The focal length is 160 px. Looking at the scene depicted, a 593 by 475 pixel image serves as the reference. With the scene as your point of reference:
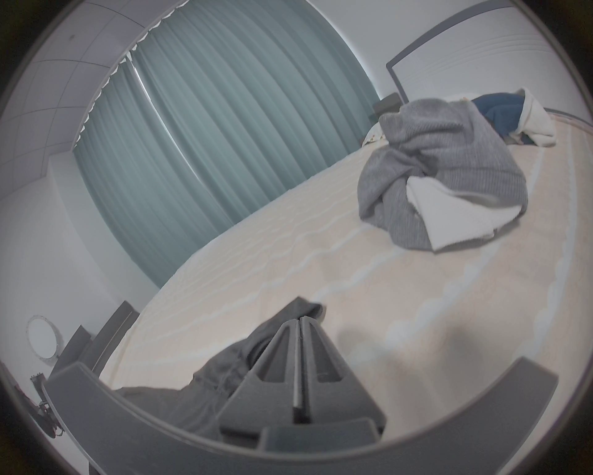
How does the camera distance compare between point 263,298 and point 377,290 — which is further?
point 263,298

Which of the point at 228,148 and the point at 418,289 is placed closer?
the point at 418,289

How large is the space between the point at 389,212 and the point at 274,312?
0.600 feet

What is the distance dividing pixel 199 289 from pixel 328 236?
0.39 metres

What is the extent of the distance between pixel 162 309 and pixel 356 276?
0.66m

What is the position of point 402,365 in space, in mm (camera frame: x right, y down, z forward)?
(68, 81, 73)

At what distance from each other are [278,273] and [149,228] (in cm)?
201.0

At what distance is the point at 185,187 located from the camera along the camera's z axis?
1.25 metres

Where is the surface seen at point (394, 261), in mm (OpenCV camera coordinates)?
(100, 23, 146)

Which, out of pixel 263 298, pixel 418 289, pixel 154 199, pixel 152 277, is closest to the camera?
pixel 418 289

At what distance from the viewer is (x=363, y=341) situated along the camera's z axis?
10.2cm

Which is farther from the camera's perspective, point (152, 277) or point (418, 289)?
point (152, 277)

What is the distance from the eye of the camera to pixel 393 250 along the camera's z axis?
0.16 m

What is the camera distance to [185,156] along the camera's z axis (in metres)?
1.13

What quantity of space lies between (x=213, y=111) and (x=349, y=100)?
1.11 metres

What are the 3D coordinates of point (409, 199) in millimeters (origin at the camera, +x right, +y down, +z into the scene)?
(128, -43, 155)

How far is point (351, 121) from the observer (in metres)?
1.11

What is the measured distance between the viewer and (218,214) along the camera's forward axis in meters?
1.38

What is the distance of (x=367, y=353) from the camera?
93 millimetres

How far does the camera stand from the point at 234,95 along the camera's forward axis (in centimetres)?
94.9

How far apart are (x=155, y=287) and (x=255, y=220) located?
2.18 metres

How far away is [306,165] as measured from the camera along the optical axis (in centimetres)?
122.8

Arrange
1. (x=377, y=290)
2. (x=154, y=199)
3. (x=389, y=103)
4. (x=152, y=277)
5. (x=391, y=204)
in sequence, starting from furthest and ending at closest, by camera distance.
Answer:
(x=152, y=277), (x=154, y=199), (x=389, y=103), (x=391, y=204), (x=377, y=290)
